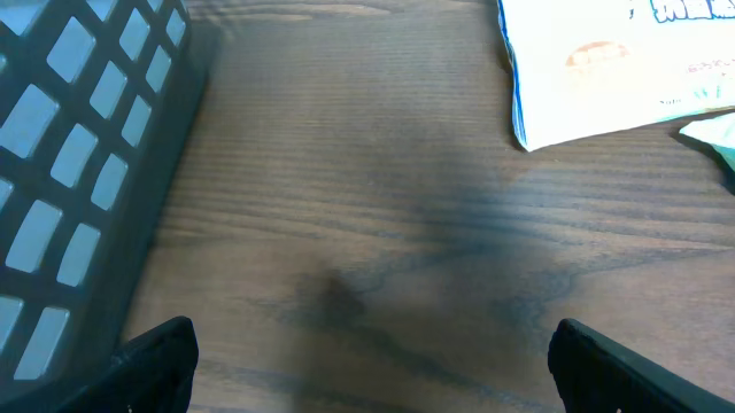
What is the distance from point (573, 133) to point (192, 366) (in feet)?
0.655

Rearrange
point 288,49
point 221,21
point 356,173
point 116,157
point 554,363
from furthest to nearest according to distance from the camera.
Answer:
point 221,21, point 288,49, point 356,173, point 116,157, point 554,363

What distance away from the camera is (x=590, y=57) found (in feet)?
0.629

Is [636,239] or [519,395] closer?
[519,395]

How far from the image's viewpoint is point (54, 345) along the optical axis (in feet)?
0.481

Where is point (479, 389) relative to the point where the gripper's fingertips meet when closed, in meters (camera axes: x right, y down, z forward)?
(0.049, 0.046, 0.066)

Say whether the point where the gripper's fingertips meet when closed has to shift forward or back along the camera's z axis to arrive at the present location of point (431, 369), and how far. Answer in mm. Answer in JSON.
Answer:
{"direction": "forward", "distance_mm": 72}

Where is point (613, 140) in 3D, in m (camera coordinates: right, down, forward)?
(0.133, -0.037, 0.202)

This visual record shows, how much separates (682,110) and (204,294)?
268 millimetres

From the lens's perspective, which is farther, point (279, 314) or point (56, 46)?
point (279, 314)

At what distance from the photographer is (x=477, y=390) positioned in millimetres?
162

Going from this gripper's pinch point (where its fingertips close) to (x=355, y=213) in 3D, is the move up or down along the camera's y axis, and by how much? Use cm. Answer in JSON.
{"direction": "up", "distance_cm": 3.0}

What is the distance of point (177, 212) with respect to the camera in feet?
0.728

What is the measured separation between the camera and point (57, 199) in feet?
0.473

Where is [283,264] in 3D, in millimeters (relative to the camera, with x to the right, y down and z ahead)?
(-47, 30, 199)

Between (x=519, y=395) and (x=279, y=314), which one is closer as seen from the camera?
(x=519, y=395)

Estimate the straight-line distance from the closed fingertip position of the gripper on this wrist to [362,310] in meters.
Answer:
0.089

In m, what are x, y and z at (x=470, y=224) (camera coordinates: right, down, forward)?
(0.052, 0.009, 0.194)

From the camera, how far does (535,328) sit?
0.169 meters

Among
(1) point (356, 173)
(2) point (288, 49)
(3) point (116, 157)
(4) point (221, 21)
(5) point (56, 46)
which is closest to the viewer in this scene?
(5) point (56, 46)

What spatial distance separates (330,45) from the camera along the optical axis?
0.266 meters

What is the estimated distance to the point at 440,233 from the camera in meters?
0.194

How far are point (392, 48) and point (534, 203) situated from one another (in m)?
0.142

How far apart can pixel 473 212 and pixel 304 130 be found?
0.379ft

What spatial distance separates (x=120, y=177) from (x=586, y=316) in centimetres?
22.8

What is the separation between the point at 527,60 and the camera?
0.650ft

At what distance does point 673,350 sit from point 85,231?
25.7 centimetres
